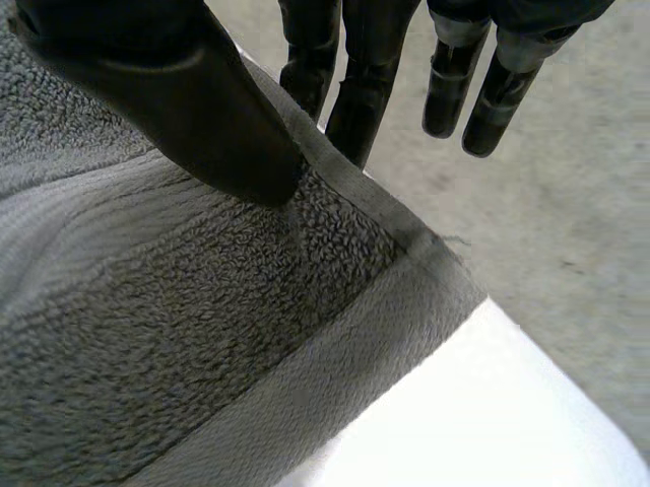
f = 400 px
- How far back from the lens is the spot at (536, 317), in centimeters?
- 55.6 centimeters
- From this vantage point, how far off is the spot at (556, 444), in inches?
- 15.9 inches
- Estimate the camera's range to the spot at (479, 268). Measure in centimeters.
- 58.8 centimeters
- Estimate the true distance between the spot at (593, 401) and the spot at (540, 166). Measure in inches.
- 12.7 inches
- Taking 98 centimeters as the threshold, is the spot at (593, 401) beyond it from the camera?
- No
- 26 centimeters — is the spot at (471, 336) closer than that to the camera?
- No
